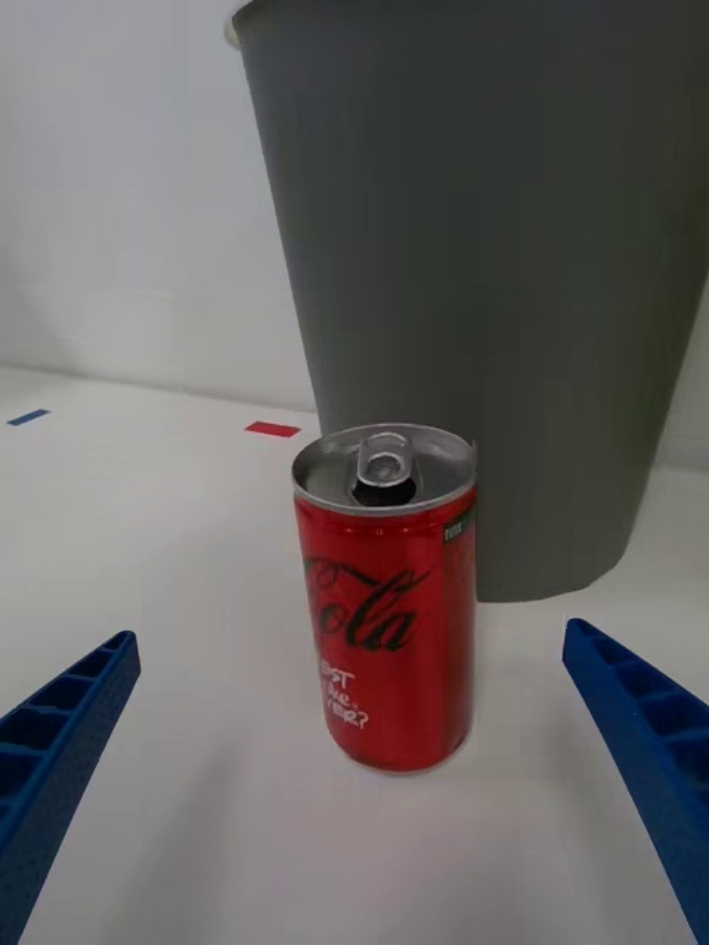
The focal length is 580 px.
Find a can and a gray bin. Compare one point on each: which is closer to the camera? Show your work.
Can: pixel (387, 594), depth ≈ 15.2 cm
Gray bin: pixel (488, 265), depth ≈ 18.6 cm
Depths: 15.2 < 18.6
Answer: can
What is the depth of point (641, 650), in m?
0.231
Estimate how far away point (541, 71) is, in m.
0.153
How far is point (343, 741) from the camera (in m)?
0.191
